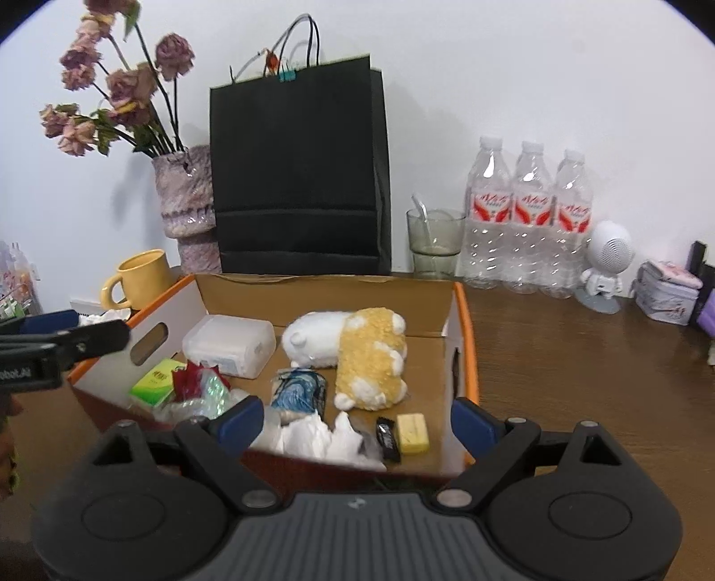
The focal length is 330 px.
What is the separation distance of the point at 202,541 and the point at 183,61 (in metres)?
0.516

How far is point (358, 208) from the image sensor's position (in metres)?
0.405

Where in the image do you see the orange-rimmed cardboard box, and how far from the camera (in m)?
[464,313], 0.276 m

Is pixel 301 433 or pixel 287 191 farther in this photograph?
pixel 287 191

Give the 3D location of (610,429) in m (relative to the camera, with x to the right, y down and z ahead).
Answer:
(0.234, 0.101, 0.232)

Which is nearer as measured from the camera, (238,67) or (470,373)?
(470,373)

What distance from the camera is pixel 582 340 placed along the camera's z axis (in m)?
0.354

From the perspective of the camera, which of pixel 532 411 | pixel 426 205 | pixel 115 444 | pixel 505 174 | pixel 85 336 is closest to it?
pixel 115 444

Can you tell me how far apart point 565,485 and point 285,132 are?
0.455m

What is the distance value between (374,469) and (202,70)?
2.261 ft

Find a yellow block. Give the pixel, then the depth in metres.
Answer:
(413, 432), 0.246 metres

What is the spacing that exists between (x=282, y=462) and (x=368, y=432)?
0.093 metres

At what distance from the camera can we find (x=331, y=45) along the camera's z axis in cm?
38.8

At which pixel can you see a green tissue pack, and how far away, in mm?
(154, 384), 284 mm

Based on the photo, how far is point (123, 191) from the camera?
2.061 ft

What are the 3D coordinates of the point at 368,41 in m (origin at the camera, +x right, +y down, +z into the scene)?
(0.012, -0.427, 0.374)

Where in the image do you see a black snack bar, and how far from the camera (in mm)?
[387, 438], 243 mm

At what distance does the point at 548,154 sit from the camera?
0.395m

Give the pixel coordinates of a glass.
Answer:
(433, 241)

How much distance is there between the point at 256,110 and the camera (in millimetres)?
374

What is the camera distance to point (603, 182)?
1.264 feet

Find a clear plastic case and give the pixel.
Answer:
(230,342)

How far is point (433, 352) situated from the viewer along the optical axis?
1.148 ft
